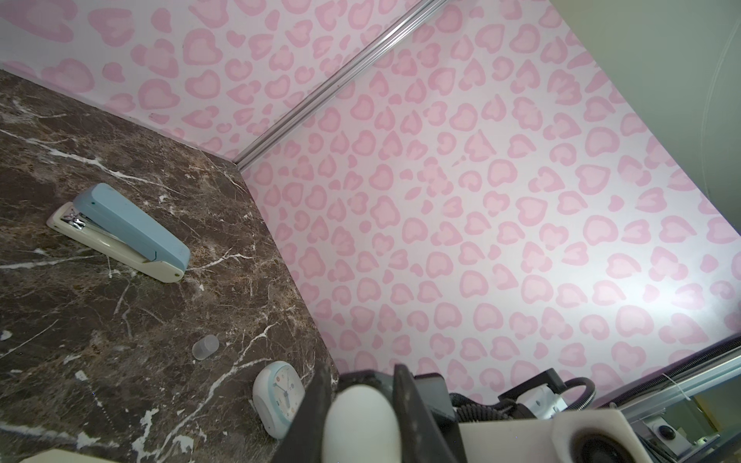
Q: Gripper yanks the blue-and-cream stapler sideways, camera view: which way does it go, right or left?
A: right
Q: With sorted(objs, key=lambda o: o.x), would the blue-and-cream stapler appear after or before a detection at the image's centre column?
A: before
